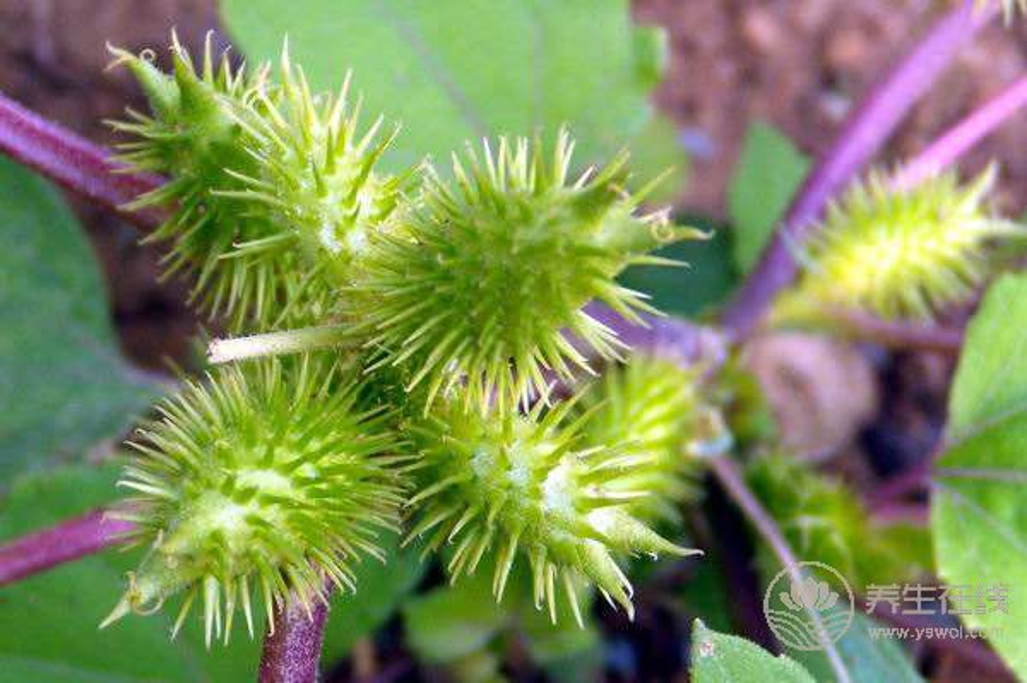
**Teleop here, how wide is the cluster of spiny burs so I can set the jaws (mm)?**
The width across the cluster of spiny burs works out to 43 millimetres.

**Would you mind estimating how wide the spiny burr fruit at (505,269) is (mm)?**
Side to side, the width of the spiny burr fruit at (505,269) is about 15 millimetres.

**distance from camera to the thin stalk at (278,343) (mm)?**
Along the camera's viewing axis, the thin stalk at (278,343) is 102 millimetres out.

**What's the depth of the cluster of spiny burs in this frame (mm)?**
The distance from the camera to the cluster of spiny burs comes out to 102 millimetres.

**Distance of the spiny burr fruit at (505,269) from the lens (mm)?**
The estimated depth of the spiny burr fruit at (505,269) from the camera is 96 millimetres.

